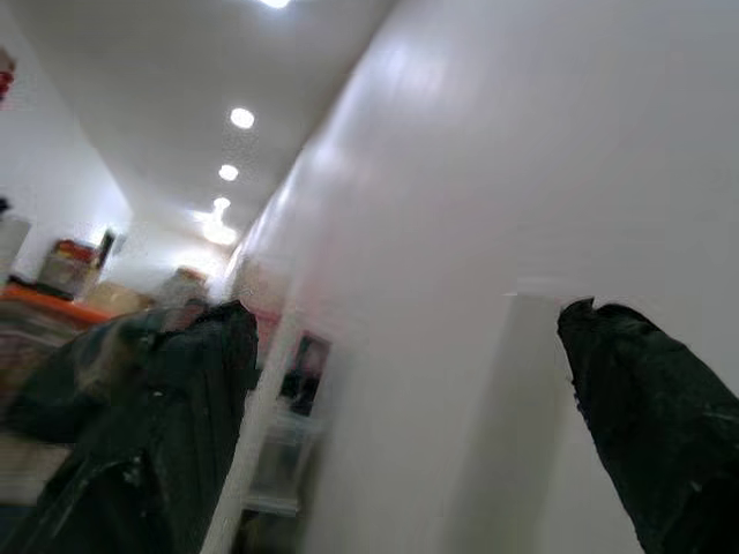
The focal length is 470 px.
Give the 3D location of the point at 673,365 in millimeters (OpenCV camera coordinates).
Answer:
(48, 15, 73)

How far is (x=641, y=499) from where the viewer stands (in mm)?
74

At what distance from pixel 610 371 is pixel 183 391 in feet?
0.238

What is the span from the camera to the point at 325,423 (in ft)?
2.684

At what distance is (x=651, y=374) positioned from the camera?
0.074 m

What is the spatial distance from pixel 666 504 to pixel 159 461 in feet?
0.241

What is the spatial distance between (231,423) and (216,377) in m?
0.011

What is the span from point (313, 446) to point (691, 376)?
2.700 ft

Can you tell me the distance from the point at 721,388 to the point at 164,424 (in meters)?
0.080

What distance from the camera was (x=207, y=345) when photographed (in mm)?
82

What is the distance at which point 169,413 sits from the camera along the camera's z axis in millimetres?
66

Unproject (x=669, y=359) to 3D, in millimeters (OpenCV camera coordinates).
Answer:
(48, 14, 74)

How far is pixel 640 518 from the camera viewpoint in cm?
7.4

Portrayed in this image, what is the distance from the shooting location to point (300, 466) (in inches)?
32.73

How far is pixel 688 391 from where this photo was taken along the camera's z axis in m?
0.068

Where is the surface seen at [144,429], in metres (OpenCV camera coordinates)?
(-0.031, 0.022, 0.063)

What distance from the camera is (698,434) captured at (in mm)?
64

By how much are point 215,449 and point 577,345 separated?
72 mm
